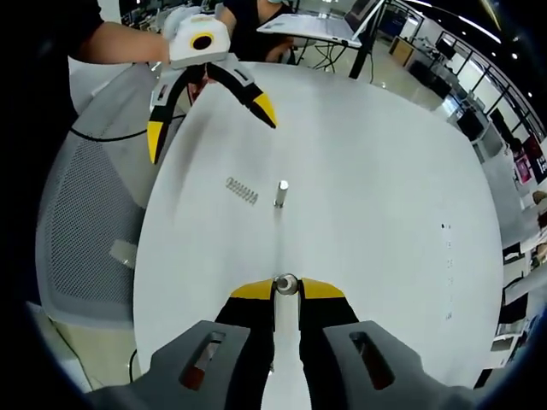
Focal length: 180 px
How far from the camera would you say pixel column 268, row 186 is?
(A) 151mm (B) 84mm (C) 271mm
C

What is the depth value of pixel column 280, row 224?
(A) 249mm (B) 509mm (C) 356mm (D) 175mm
A

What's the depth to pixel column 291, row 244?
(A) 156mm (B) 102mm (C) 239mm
C

